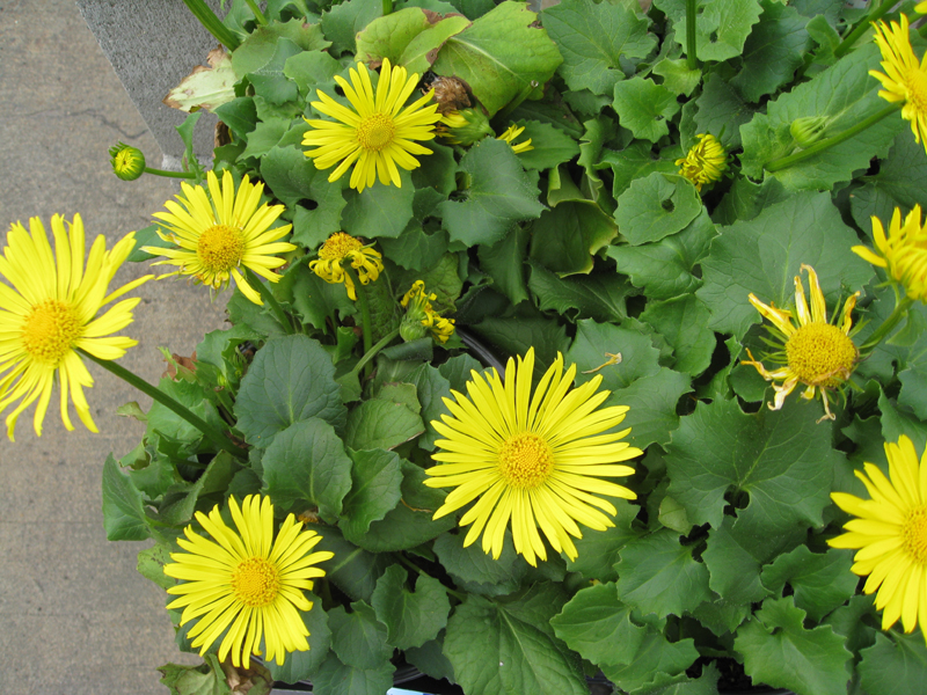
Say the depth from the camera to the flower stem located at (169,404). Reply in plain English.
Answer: 205 millimetres from the camera.
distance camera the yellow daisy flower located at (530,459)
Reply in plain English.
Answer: Looks like 221 millimetres.
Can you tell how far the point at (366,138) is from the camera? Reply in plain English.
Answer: It's roughly 235 millimetres from the lens.
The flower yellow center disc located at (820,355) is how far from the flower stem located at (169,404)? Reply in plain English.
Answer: Approximately 139 millimetres.
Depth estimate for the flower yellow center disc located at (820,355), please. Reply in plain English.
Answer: 195 millimetres from the camera.
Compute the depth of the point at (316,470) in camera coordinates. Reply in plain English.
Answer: I'd estimate 231 millimetres.
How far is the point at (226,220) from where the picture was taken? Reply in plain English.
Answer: About 226 millimetres.
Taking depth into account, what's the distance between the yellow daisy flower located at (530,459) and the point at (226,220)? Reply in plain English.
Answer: 92 millimetres
